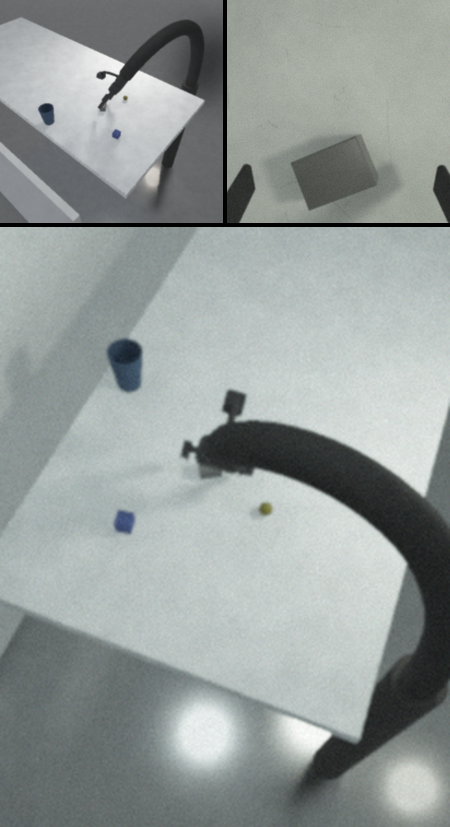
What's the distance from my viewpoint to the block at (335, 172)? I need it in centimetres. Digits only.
13.7
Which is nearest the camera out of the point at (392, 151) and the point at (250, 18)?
point at (392, 151)
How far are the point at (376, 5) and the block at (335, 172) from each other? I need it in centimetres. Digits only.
10.9
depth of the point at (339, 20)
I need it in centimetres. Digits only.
16.8
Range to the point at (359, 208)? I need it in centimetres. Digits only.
15.9
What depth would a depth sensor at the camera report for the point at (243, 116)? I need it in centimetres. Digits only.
17.8
